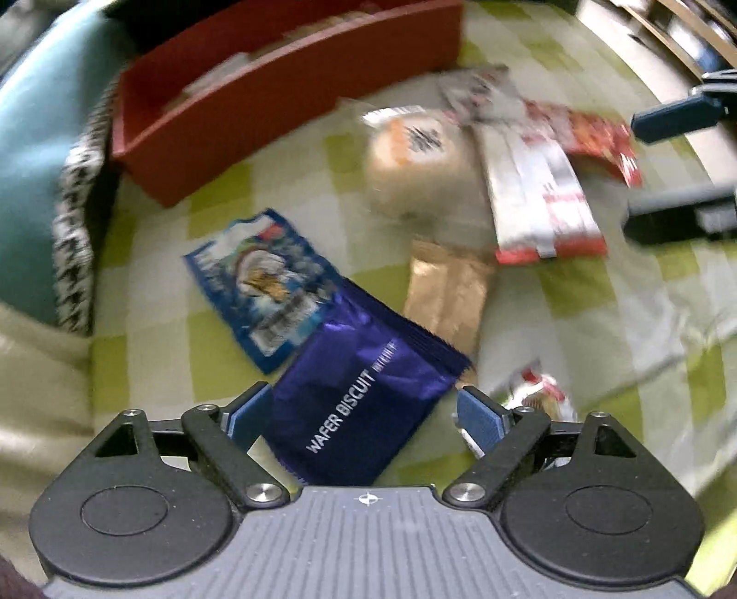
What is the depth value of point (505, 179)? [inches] 7.3 inches
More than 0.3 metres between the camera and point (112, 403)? no
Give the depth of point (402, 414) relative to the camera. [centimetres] 16.2 centimetres
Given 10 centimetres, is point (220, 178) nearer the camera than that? no
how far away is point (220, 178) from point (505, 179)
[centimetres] 20.0 centimetres
